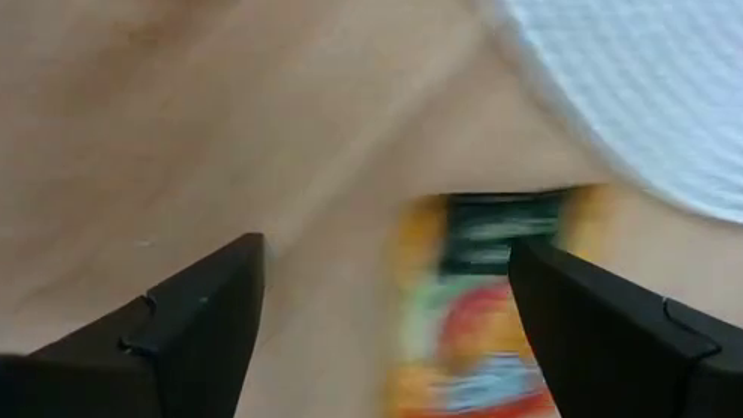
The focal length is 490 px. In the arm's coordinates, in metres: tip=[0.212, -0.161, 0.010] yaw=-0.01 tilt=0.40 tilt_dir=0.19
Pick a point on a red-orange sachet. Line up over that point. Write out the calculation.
Red-orange sachet: pixel (471, 298)
Spot straight below the gripper: (378, 242)
Offset right in the picture: about 0.027 m
Offset up in the picture: about -0.021 m
Picture right, in the arm's axes = (cos(yaw), sin(yaw)) = (cos(-0.01), sin(-0.01)) = (1.000, -0.010)
Picture up, in the arm's axes = (-sin(yaw), cos(yaw)) = (0.010, 1.000)
Move = offset right * picture right + offset up * picture up = 0.027 * (1.000, -0.010) + (-0.021) * (0.010, 1.000) = (0.027, -0.021) m
Target = tip + move = (0.212, -0.161) + (0.027, -0.021) = (0.239, -0.182) m
Length of the move = sqrt(0.027^2 + (-0.021)^2) = 0.034 m
Lined up before the move (within 0.02 m)? 0.034 >= 0.02, so no
